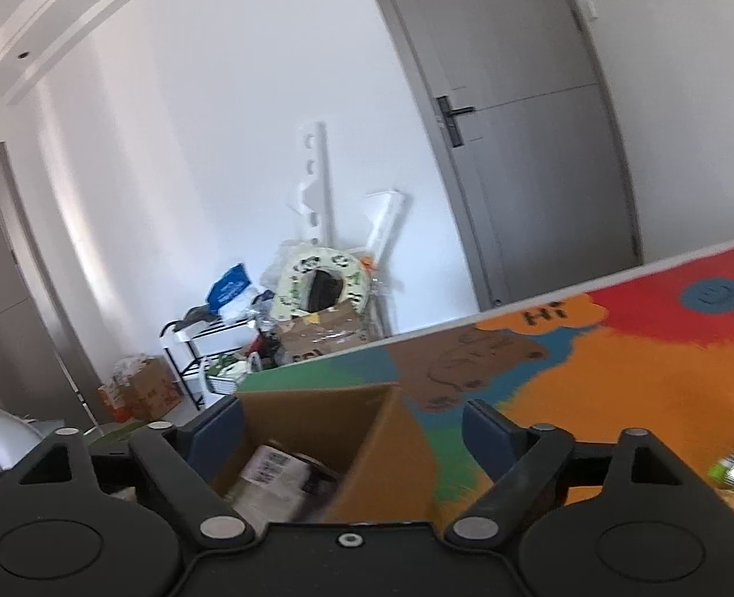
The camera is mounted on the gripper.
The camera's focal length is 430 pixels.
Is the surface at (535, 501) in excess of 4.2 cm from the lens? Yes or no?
Yes
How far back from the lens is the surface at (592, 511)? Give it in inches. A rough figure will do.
2 in
